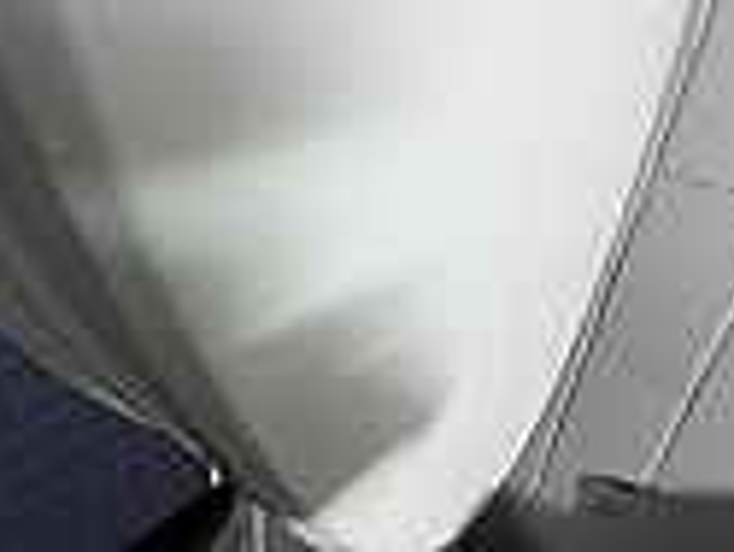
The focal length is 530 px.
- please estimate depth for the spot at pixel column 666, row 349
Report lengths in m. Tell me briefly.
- It's 0.406 metres away.
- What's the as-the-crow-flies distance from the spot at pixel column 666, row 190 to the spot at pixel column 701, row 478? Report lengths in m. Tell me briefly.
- ~0.221 metres
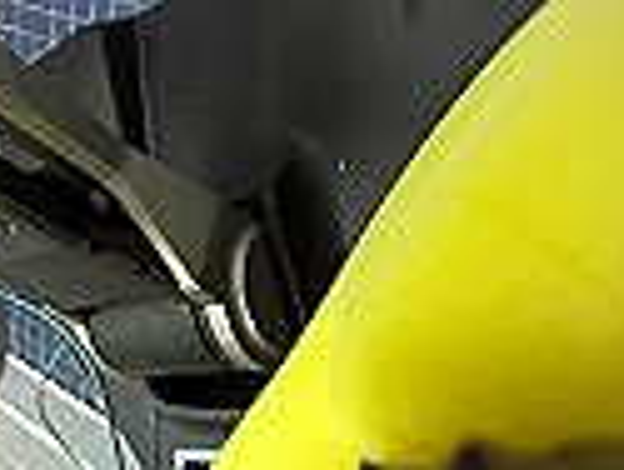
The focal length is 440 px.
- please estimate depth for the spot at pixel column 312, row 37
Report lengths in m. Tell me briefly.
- It's 0.357 metres away.
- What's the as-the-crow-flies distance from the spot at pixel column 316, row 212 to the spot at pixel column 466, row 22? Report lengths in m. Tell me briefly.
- ~0.179 metres
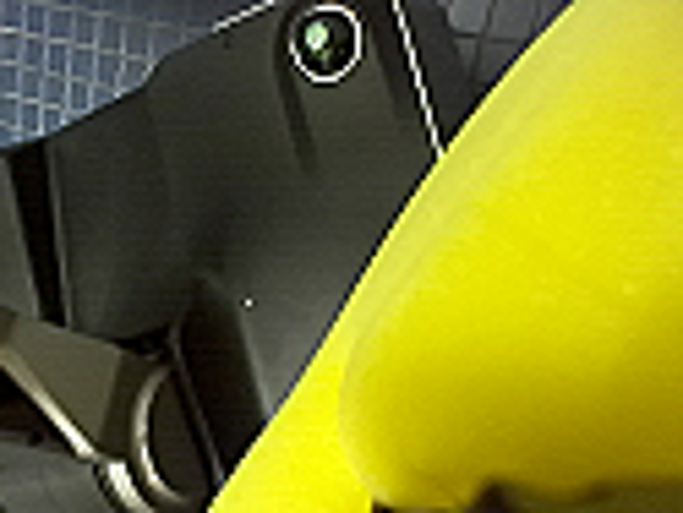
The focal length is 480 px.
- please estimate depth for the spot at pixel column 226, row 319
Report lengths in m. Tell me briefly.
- It's 0.398 metres away.
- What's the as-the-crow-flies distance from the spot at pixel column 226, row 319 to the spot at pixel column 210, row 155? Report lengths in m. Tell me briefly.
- ~0.137 metres
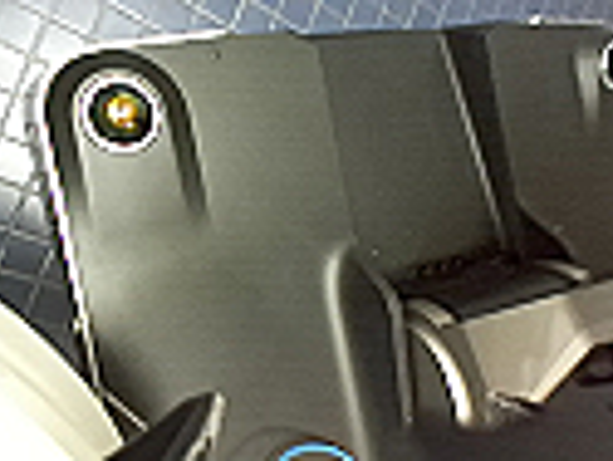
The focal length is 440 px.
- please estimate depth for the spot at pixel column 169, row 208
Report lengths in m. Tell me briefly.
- It's 0.326 metres away.
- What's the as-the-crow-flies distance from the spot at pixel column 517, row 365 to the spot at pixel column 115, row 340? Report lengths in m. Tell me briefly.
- ~0.289 metres
